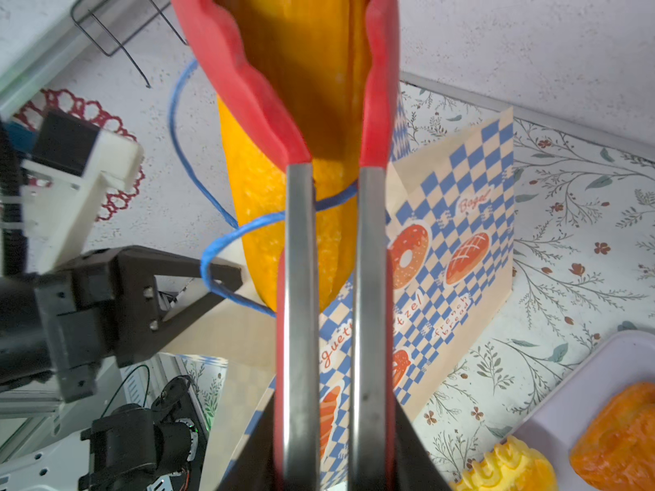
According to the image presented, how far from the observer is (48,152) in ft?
0.51

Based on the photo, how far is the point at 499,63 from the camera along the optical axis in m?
0.46

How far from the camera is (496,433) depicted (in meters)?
0.31

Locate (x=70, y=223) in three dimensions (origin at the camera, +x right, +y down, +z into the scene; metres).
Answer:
(-0.146, -0.012, 0.160)

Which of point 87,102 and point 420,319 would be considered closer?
point 420,319

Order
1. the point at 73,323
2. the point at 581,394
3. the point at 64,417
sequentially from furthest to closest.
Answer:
the point at 64,417 > the point at 581,394 > the point at 73,323

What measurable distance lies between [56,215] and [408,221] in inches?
8.20

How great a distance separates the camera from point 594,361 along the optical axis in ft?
0.99

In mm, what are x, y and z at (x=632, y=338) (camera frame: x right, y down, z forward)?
(337, 97, 296)

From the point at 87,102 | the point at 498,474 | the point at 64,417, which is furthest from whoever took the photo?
the point at 64,417

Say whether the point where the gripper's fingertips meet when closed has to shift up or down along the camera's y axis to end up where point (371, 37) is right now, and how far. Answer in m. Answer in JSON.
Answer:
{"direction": "up", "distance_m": 0.102}

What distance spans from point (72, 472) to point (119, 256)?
0.31 meters

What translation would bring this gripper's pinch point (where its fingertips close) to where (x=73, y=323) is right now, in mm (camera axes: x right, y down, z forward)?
(-131, -11, 49)

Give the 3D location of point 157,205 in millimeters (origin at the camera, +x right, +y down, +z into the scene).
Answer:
(-328, -73, 537)

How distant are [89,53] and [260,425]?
519 mm

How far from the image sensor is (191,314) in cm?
20.8

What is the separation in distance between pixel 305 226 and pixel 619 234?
466 mm

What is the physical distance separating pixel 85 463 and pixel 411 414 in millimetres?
378

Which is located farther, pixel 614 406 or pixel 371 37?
pixel 614 406

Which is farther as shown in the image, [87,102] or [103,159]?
[87,102]

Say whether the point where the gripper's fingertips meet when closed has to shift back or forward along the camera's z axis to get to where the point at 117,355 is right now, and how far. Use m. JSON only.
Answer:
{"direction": "forward", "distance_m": 0.080}

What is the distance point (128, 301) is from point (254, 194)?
0.420ft

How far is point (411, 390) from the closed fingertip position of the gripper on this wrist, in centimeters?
24.0

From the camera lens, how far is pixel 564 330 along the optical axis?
32.5 centimetres

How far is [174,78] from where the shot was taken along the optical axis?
45.0cm

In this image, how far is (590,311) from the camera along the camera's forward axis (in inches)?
12.69

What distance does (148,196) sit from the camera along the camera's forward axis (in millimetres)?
520
